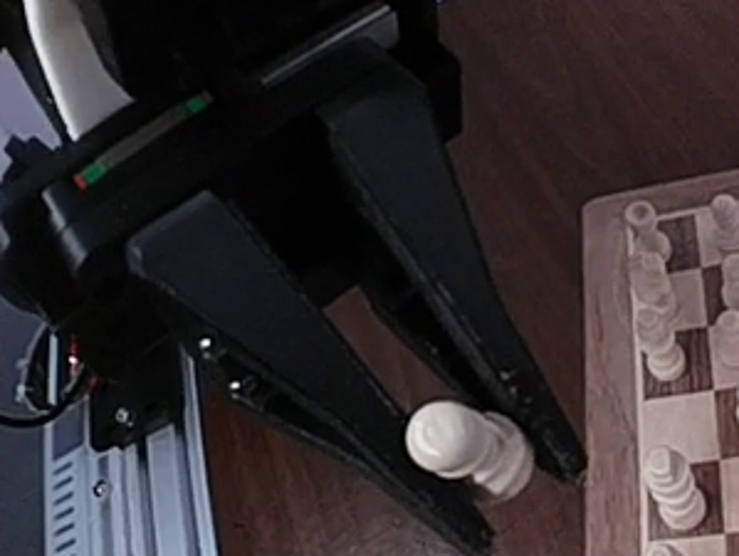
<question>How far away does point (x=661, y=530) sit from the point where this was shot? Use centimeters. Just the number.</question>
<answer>29.9</answer>
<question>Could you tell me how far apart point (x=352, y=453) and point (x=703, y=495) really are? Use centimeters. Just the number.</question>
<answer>20.3</answer>
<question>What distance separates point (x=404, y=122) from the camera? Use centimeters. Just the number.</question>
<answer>14.8</answer>
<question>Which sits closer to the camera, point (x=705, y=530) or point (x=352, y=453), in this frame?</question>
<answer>point (x=352, y=453)</answer>
